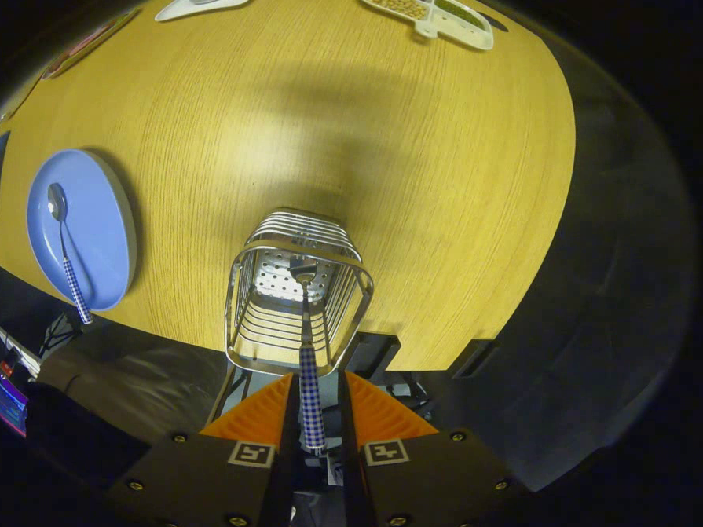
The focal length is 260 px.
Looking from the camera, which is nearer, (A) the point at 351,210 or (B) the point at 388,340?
(A) the point at 351,210

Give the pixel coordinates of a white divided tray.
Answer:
(430, 12)

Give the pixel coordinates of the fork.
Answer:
[309, 375]

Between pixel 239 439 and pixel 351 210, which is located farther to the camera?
pixel 351 210

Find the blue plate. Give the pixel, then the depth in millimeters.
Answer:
(104, 219), 174 millimeters

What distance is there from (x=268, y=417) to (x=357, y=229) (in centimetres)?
18.8

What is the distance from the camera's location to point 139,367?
0.319 meters

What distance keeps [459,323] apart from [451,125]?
0.270 metres

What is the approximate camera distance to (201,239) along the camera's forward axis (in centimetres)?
21.5

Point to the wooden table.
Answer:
(363, 140)

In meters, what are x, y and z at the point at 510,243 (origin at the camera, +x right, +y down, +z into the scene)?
(0.189, -0.030, 0.263)

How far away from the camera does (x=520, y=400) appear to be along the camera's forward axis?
0.468 metres

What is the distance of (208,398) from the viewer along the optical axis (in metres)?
0.401

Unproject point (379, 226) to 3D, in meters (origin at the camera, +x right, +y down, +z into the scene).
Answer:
(0.026, -0.039, 0.235)

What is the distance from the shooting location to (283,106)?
17.3 centimetres

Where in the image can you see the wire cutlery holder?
[253, 297]

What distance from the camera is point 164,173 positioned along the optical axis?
7.05 inches

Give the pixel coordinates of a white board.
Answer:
(187,7)

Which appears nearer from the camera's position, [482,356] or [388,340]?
[388,340]

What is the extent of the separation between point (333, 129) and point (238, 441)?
9.39 inches

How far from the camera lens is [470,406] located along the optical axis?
623 mm

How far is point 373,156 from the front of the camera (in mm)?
204

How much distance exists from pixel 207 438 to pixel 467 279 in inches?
11.45
